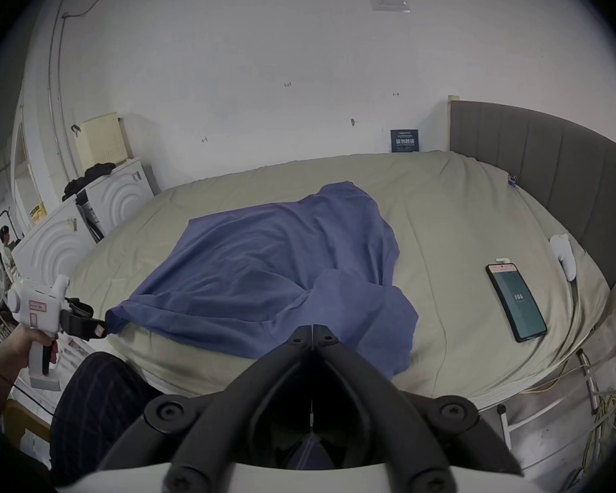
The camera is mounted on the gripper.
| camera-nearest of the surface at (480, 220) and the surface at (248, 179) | surface at (480, 220) |
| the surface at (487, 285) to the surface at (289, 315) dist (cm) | 34.3 |
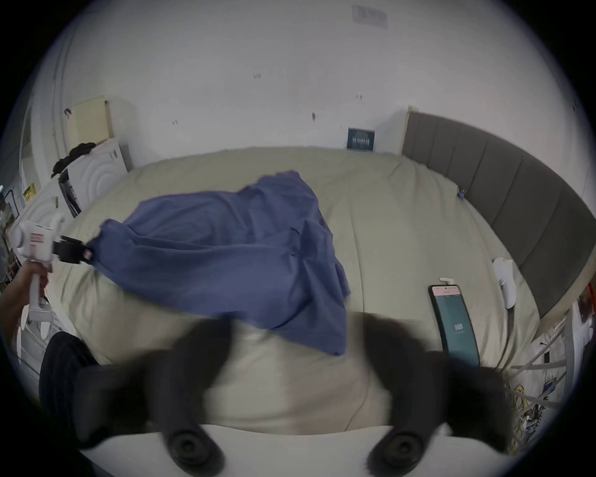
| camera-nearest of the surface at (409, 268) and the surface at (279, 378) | surface at (279, 378) |
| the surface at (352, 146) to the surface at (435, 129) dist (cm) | 55.8 |
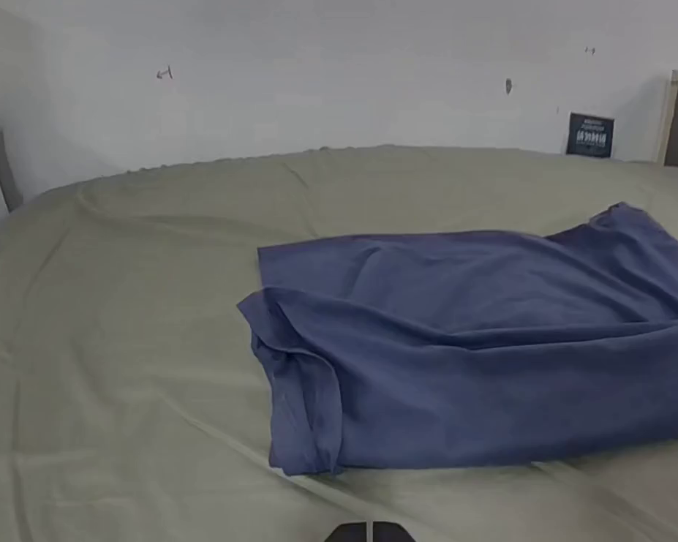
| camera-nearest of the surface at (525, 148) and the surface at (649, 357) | surface at (649, 357) |
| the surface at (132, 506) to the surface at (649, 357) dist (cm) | 43.2 |
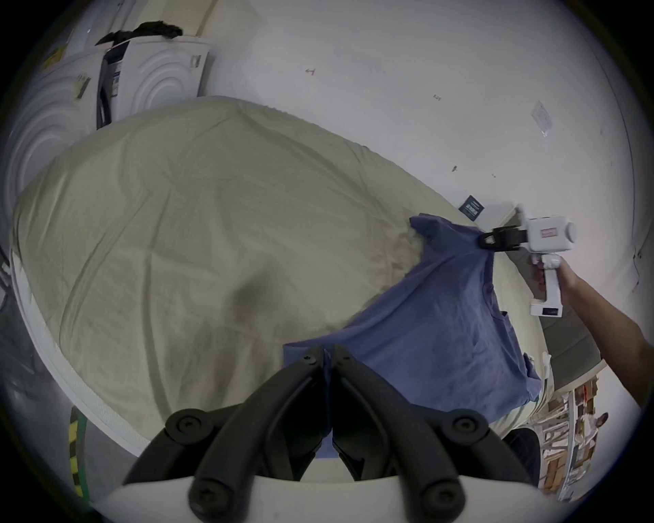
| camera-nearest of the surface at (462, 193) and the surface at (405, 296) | surface at (405, 296) |
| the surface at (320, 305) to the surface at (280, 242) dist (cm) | 9.4 |
